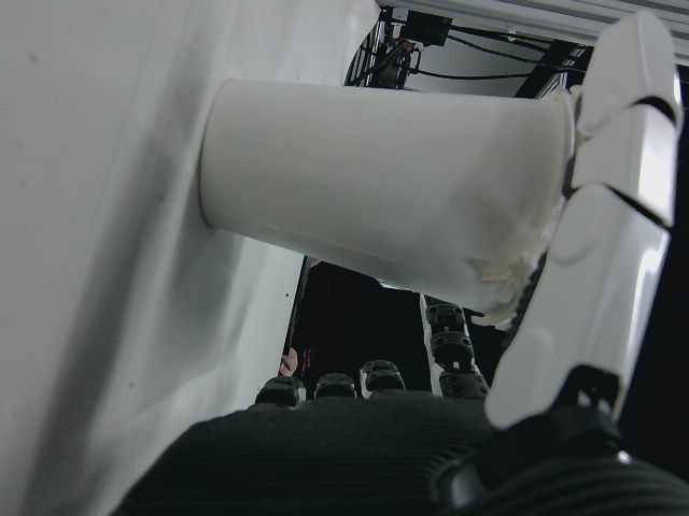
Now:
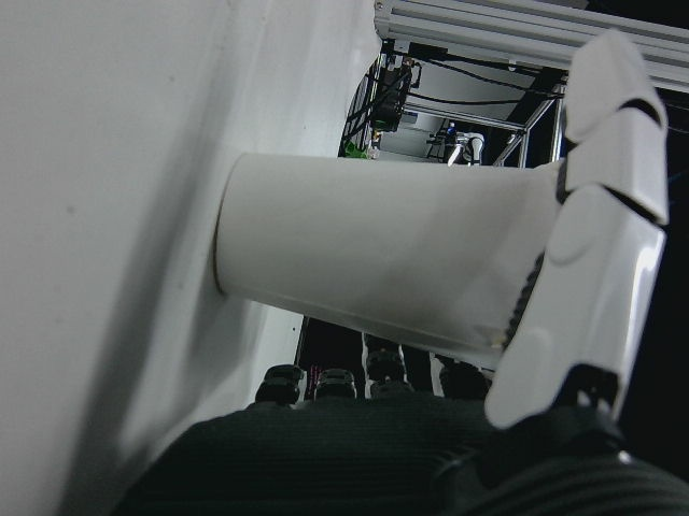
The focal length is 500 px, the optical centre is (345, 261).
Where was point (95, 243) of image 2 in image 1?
[59, 113]
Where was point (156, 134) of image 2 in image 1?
[131, 16]
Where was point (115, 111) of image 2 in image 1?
out of view
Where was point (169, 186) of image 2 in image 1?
[146, 82]
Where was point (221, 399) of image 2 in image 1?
[208, 343]
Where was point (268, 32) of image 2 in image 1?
out of view
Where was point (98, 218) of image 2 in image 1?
[63, 86]
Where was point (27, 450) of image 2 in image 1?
out of view
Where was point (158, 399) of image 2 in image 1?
[137, 319]
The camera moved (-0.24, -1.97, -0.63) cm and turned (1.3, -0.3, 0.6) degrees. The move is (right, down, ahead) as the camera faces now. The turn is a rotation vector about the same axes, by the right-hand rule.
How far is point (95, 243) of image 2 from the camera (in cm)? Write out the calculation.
Match in image 1: (59, 113)
Lens distortion: small
Corrected for the turn = (59, 113) rotated by (-1.3, 0.3, -0.6) degrees = (63, 129)
Shift in y = 129 - 243 = -114 px
Pixels from centre = 129 - 261 = -132 px
Depth = (focal length * move down - pixels from centre * move ahead) / shift = (500 * (-1.97) - (-132) * (-0.63)) / (-114) = (-985 - 83.16) / (-114) = -1068.16 / (-114) = 9.4 cm
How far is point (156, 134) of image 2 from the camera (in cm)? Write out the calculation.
Match in image 1: (131, 16)
Lens distortion: small
Corrected for the turn = (131, 16) rotated by (-1.3, 0.3, -0.6) degrees = (134, 33)
Shift in y = 33 - 134 = -101 px
Pixels from centre = 33 - 261 = -228 px
Depth = (focal length * move down - pixels from centre * move ahead) / shift = (500 * (-1.97) - (-228) * (-0.63)) / (-101) = (-985 - 143.64) / (-101) = -1128.64 / (-101) = 11.2 cm
